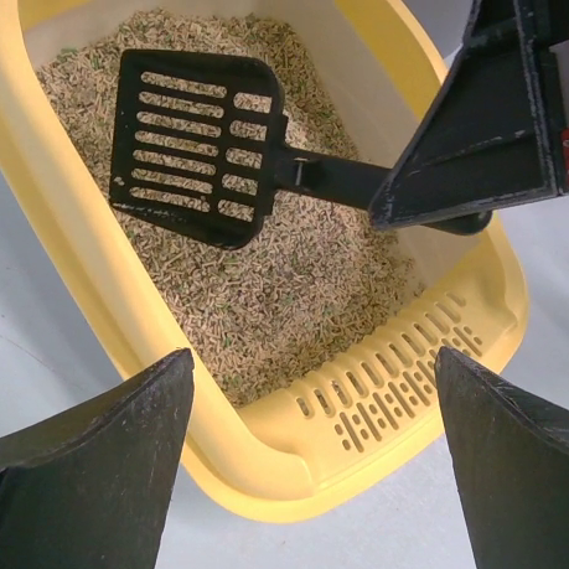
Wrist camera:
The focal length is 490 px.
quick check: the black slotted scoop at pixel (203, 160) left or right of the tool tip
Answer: left
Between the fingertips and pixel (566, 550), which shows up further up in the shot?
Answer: the fingertips
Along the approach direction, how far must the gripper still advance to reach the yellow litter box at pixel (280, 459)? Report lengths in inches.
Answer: 0.7in
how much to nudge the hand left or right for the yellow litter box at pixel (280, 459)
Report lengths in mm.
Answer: left by 19mm
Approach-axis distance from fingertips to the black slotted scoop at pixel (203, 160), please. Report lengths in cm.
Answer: 15.2cm
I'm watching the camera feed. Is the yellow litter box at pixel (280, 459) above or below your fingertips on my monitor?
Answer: below
